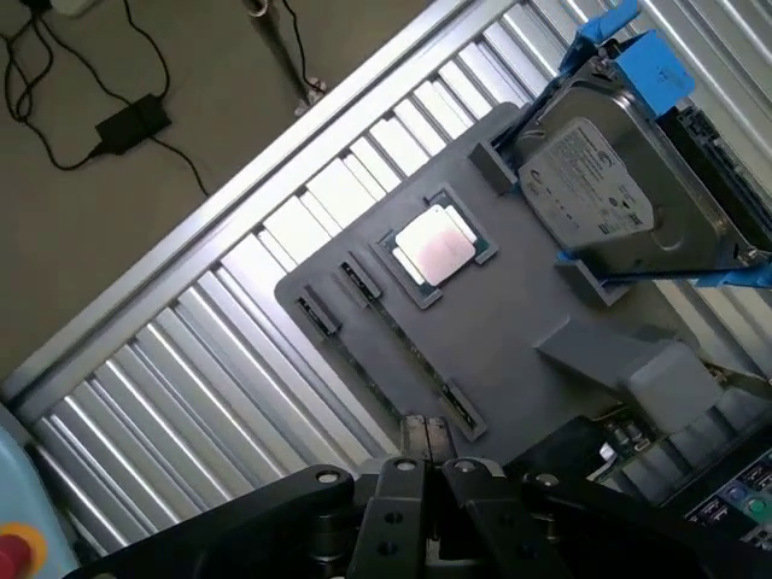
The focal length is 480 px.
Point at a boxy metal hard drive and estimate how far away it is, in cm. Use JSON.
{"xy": [591, 194], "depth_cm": 23.4}
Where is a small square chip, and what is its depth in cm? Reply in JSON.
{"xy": [437, 245], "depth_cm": 30.6}
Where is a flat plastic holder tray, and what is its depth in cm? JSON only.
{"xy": [508, 314], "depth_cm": 32.1}
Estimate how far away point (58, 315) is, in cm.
119.6
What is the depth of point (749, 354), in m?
0.33
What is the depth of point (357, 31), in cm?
115.1
